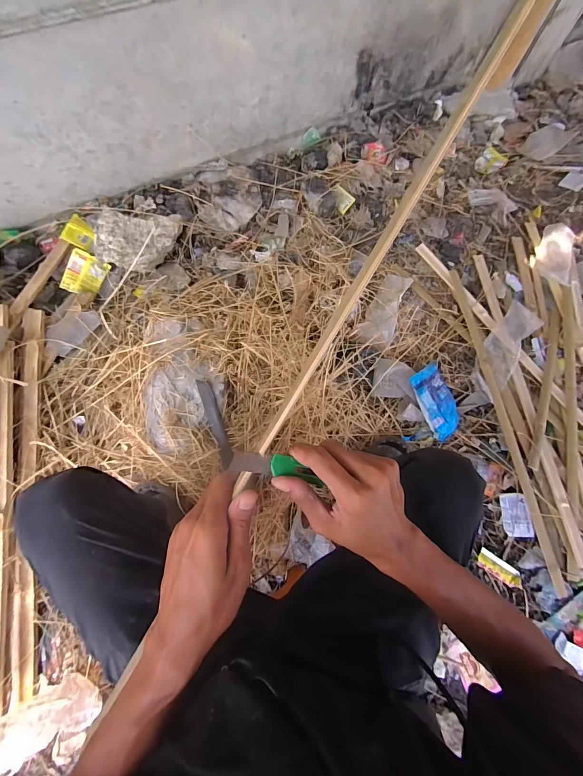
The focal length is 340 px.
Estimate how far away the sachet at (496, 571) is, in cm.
84.7
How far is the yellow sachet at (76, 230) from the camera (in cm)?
100.7
